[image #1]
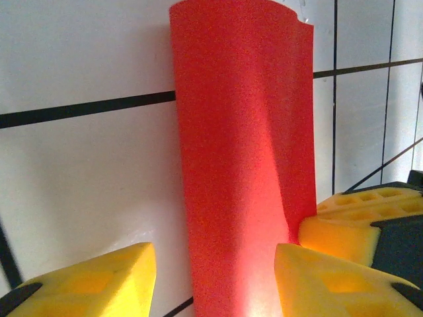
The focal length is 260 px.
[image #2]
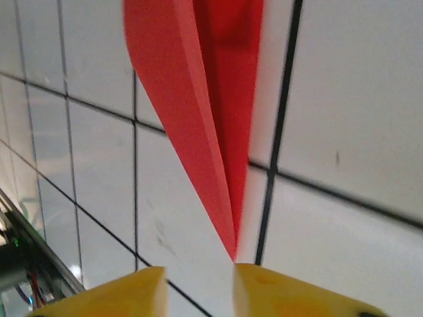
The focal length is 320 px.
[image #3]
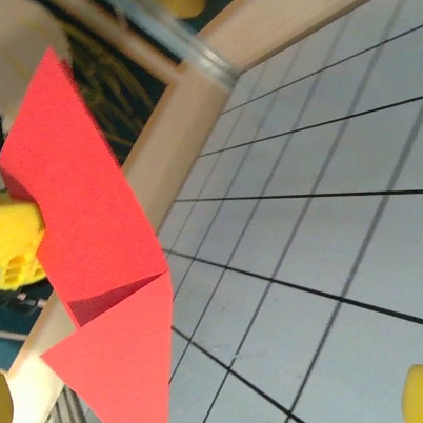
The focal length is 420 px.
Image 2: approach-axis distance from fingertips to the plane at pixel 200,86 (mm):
84
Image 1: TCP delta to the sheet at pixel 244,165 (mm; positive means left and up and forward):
-12, 26, 19
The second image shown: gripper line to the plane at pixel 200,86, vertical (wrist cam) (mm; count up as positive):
37
